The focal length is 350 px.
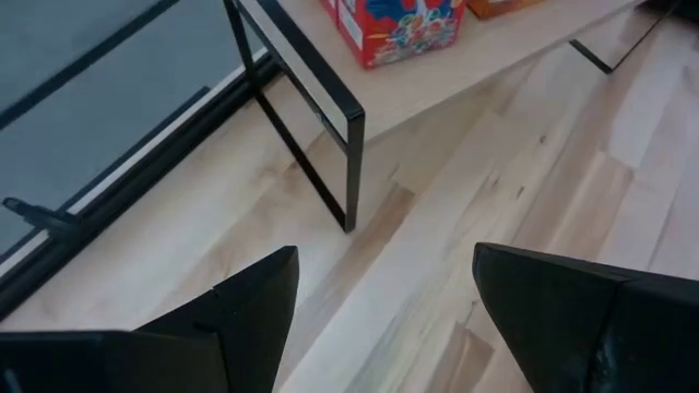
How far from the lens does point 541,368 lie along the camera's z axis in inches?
2.99

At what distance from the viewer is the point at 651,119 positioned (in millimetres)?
431

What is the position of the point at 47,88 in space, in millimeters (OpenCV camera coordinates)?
(-1213, -438, 1387)

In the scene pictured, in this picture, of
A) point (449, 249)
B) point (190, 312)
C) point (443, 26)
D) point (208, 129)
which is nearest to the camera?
point (190, 312)

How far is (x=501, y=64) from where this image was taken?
25.3cm

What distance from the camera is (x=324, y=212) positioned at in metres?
0.361

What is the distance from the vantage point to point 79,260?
0.327m

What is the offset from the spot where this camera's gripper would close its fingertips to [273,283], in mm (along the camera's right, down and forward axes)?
(-29, 1, -26)

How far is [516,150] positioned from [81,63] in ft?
5.778

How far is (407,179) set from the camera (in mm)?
382

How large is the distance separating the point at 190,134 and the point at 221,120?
3.9 centimetres

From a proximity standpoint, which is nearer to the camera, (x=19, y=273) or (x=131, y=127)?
(x=19, y=273)

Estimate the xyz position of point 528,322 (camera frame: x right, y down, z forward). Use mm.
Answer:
(40, 28, 79)

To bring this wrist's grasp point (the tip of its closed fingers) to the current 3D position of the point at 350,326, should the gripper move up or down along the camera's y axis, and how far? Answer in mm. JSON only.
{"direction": "down", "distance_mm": 95}

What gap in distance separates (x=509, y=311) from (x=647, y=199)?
41.0 centimetres

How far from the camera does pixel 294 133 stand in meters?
0.401

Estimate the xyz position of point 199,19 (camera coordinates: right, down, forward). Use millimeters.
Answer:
(-704, -827, 1607)

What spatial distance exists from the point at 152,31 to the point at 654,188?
6.097 ft

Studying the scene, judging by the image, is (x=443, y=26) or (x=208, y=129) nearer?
(x=443, y=26)

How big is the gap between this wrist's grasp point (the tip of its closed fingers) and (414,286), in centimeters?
23.6

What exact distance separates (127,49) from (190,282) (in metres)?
1.614

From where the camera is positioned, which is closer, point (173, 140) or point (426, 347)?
point (426, 347)

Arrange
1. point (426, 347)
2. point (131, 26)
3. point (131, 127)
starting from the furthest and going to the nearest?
point (131, 26) > point (131, 127) > point (426, 347)

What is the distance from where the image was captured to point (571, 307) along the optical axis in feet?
0.215

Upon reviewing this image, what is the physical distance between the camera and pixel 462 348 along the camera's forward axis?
1.016ft

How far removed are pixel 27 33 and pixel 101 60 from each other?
0.381 metres

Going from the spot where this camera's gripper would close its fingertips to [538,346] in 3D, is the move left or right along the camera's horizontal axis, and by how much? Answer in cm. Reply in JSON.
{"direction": "right", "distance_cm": 3.0}
